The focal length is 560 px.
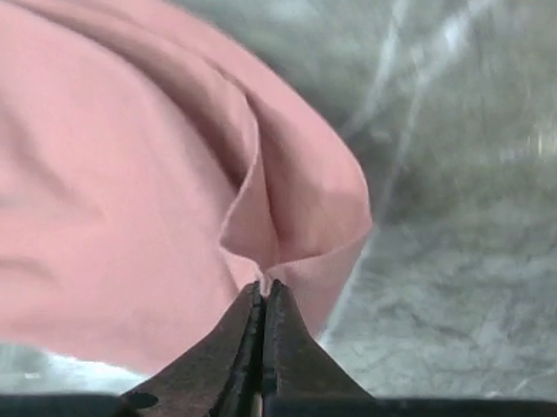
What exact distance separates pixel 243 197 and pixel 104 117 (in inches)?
3.36

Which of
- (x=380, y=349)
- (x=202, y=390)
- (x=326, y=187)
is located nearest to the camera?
(x=202, y=390)

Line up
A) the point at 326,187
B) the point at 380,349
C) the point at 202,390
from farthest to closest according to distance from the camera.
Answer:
1. the point at 380,349
2. the point at 326,187
3. the point at 202,390

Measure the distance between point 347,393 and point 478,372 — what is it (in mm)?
209

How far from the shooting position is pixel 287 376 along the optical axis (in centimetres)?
8.5

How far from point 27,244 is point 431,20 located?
227 millimetres

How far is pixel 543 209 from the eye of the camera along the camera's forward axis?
0.253m

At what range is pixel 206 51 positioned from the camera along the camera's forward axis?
267 mm

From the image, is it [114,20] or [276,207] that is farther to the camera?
[114,20]

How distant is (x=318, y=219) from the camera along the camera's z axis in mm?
251

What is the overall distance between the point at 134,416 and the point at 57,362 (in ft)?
0.978

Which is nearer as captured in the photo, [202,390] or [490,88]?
[202,390]

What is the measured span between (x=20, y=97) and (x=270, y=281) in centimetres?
19.7

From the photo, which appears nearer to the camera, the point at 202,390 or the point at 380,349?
the point at 202,390

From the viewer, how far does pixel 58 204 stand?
27.9 cm

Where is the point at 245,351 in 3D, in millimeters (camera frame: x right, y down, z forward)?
(-6, 25, 97)

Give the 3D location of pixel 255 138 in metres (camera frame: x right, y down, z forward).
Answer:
(-0.010, -0.031, 0.250)

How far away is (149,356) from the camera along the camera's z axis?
27.9 centimetres

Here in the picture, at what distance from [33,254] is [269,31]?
0.164 metres

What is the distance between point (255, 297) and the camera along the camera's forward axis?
133mm

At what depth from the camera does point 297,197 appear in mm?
254

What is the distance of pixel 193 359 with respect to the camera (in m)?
0.093

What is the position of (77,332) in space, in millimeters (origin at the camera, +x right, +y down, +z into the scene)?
(-103, 64, 285)
